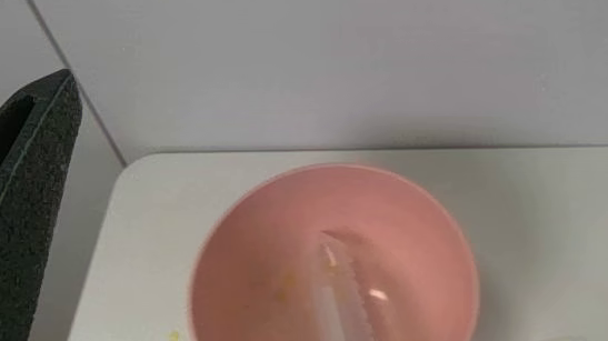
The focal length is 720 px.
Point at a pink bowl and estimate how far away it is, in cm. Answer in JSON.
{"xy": [242, 296], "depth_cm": 41.6}
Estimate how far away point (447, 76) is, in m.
0.44
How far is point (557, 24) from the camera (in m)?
0.40
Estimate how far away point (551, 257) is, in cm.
44.6
